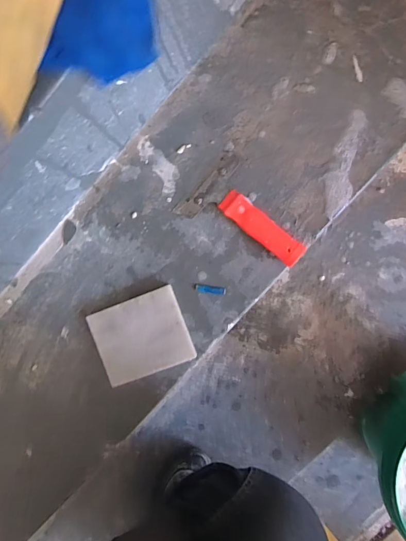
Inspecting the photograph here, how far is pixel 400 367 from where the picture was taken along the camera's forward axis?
60.2 cm

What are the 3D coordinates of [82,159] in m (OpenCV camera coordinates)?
(-0.140, -0.130, 0.420)

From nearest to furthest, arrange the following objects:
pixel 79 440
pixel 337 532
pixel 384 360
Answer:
pixel 79 440, pixel 384 360, pixel 337 532

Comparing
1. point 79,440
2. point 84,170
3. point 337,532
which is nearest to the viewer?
point 84,170

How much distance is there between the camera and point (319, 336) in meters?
0.619

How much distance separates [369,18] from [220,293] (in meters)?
0.378

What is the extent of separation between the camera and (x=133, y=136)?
0.467 m

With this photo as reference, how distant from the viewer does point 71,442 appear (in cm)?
50.3

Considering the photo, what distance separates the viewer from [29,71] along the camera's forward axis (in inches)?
10.79

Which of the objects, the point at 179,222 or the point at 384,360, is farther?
the point at 384,360

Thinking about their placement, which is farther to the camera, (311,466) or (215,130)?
(311,466)

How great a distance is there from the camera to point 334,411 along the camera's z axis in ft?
2.030

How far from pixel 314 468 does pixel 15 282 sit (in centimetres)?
69.8

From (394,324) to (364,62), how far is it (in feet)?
1.312

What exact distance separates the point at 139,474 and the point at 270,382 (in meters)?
0.306

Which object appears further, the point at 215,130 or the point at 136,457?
the point at 136,457

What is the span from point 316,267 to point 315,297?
0.051 m

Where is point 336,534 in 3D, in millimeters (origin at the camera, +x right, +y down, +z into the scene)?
(285, 565, 769)

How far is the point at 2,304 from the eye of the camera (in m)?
0.509

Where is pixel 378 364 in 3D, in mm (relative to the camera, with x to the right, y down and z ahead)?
(296, 158, 605)

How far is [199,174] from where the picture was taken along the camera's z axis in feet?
1.524

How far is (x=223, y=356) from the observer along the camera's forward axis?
0.640 metres

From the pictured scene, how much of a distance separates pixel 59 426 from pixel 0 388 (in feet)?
0.330
